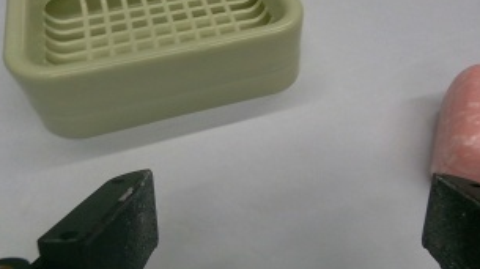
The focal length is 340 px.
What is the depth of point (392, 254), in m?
0.123
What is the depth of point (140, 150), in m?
0.145
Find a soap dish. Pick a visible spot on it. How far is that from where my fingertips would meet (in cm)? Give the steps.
Where the fingertips would meet: at (287, 189), depth ≈ 11.2 cm
Soap dish: at (132, 54), depth ≈ 12.9 cm
Ahead = object depth − fingertip depth = 12.9 − 11.2 = 1.7 cm
Right of the fingertips ≈ -5.7 cm
Down from the fingertips ≈ -5.0 cm
Distance = √(ahead² + right² + down²) = √(1.7² + (-5.7)² + (-5.0)²) = 7.8 cm
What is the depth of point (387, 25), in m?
0.194
